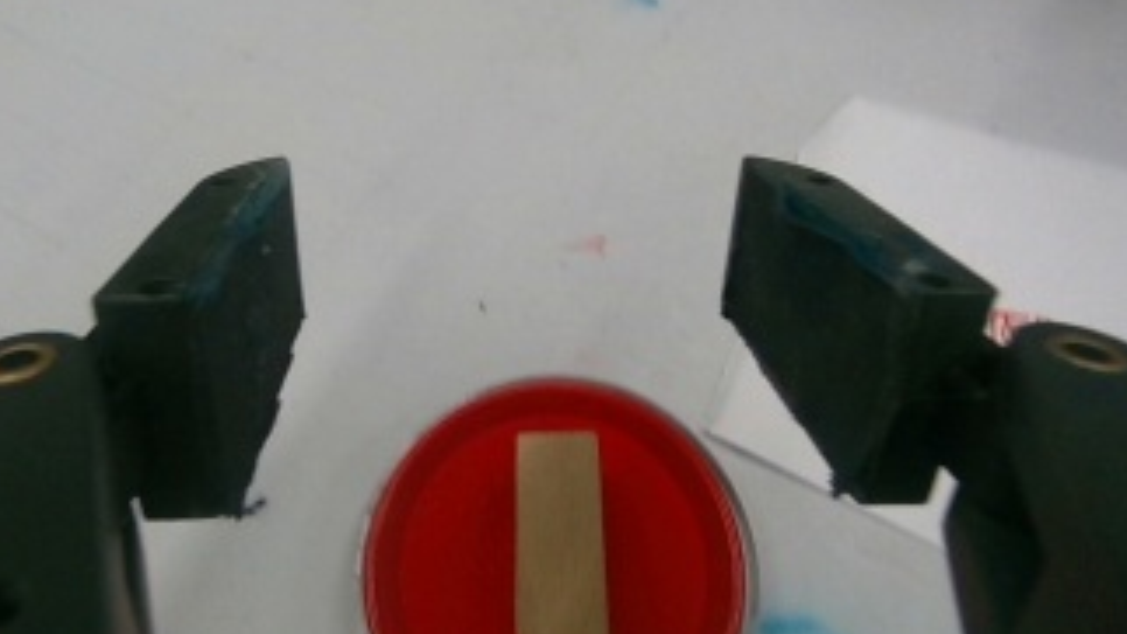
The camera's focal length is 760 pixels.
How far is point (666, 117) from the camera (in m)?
0.221
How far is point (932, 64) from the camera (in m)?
0.214
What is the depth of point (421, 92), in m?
0.245
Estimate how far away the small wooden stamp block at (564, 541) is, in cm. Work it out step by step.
Real size ≈ 1.5 cm
Endpoints: (516, 541), (603, 541)
Size in pixels = 603 − 516 = 87 px
Depth = focal length × real size ÷ size in pixels = 760 × 1.5 ÷ 87 = 13.1 cm
